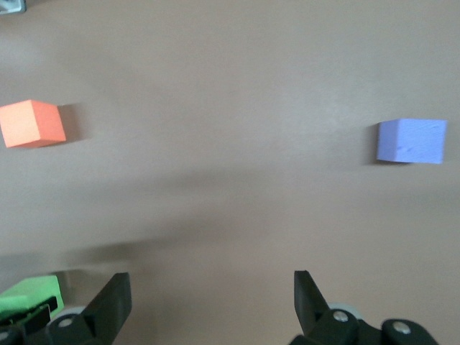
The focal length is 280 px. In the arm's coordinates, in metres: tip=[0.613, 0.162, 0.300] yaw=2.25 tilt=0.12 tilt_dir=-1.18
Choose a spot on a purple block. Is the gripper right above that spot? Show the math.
Purple block: pixel (407, 140)
Spot straight below the gripper: (244, 194)
Error right in the image ≈ 0.226 m
Error up in the image ≈ 0.085 m
Image right, in the arm's axes = (cos(yaw), sin(yaw)) = (cos(2.25), sin(2.25)) = (-0.628, 0.778)
Image up, in the arm's axes = (-sin(yaw), cos(yaw)) = (-0.778, -0.628)
Move = error right × image right + error up × image up = 0.226 × (-0.628, 0.778) + 0.085 × (-0.778, -0.628) = (-0.208, 0.122) m
New position = tip + move = (0.613, 0.162) + (-0.208, 0.122) = (0.405, 0.284) m
Distance to move = √((-0.208)² + 0.122²) = 0.241 m
Lined up (within 0.02 m)? 0.241 ≥ 0.02, so no
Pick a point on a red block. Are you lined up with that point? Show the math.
Red block: pixel (31, 123)
Spot straight below the gripper: (244, 194)
Error right in the image ≈ -0.317 m
Error up in the image ≈ 0.116 m
Image right, in the arm's axes = (cos(yaw), sin(yaw)) = (cos(2.25), sin(2.25)) = (-0.628, 0.778)
Image up, in the arm's axes = (-sin(yaw), cos(yaw)) = (-0.778, -0.628)
Move = error right × image right + error up × image up = -0.317 × (-0.628, 0.778) + 0.116 × (-0.778, -0.628) = (0.109, -0.319) m
New position = tip + move = (0.613, 0.162) + (0.109, -0.319) = (0.722, -0.157) m
Distance to move = √(0.109² + (-0.319)²) = 0.337 m
Lined up (within 0.02 m)? 0.337 ≥ 0.02, so no
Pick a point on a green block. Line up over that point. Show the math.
Green block: pixel (32, 291)
Spot straight below the gripper: (244, 194)
Error right in the image ≈ -0.338 m
Error up in the image ≈ -0.150 m
Image right, in the arm's axes = (cos(yaw), sin(yaw)) = (cos(2.25), sin(2.25)) = (-0.628, 0.778)
Image up, in the arm's axes = (-sin(yaw), cos(yaw)) = (-0.778, -0.628)
Move = error right × image right + error up × image up = -0.338 × (-0.628, 0.778) + (-0.150) × (-0.778, -0.628) = (0.329, -0.169) m
New position = tip + move = (0.613, 0.162) + (0.329, -0.169) = (0.942, -0.007) m
Distance to move = √(0.329² + (-0.169)²) = 0.370 m
Lined up before moving (within 0.02 m)? 0.370 ≥ 0.02, so no
